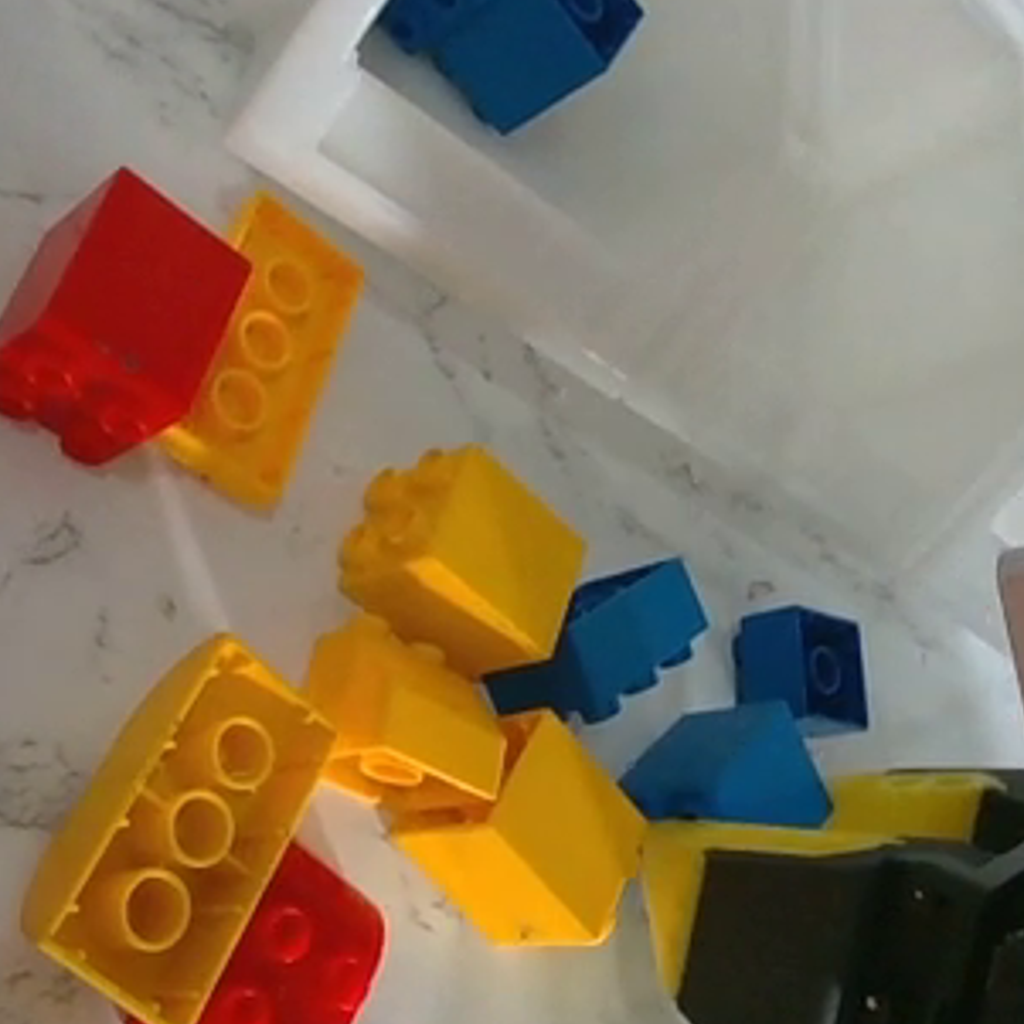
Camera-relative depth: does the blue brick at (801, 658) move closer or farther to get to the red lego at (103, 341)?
Closer.
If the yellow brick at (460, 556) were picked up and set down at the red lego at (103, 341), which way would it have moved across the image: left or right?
Left.
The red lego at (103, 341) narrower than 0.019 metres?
No.
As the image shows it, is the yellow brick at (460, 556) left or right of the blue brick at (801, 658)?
Left.
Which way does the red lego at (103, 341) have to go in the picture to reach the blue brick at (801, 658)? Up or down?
Down.
